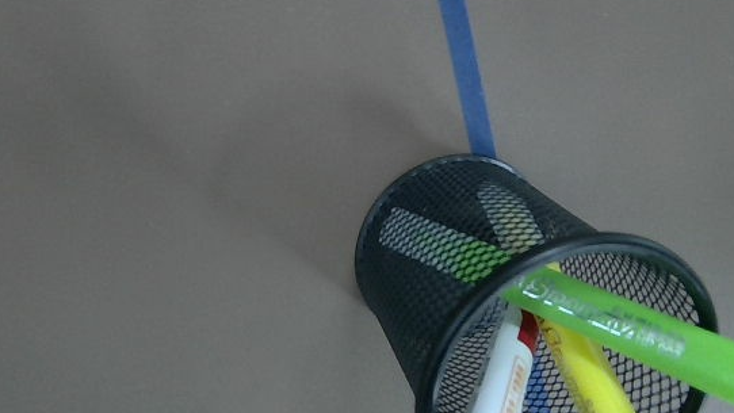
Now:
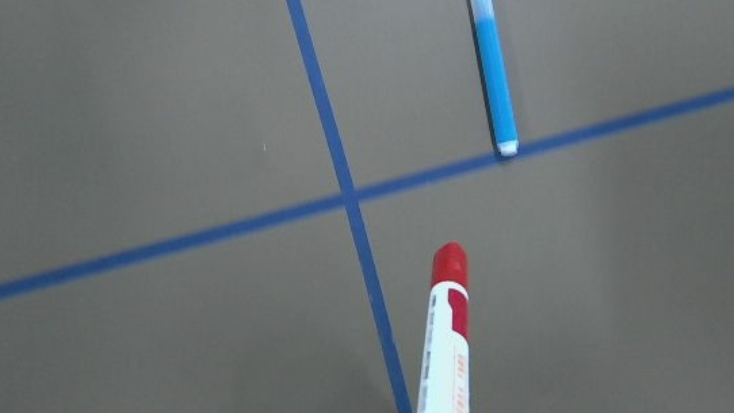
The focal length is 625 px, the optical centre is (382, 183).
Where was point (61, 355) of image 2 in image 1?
out of view
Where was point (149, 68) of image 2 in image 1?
out of view
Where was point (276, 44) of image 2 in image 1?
out of view
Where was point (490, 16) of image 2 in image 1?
out of view
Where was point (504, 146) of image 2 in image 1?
out of view
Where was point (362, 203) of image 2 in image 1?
out of view
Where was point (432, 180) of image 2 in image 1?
out of view
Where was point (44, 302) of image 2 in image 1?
out of view
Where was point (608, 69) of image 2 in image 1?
out of view
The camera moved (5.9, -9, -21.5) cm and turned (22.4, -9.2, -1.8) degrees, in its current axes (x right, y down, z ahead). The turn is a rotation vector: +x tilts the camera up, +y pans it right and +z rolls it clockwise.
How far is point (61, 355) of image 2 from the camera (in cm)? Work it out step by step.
Same point in image 1: out of view, so can't triangulate
Depth by eye ≈ 42.2 cm
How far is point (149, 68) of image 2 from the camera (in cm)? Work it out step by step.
Same point in image 1: out of view, so can't triangulate
Depth by eye ≈ 44.3 cm
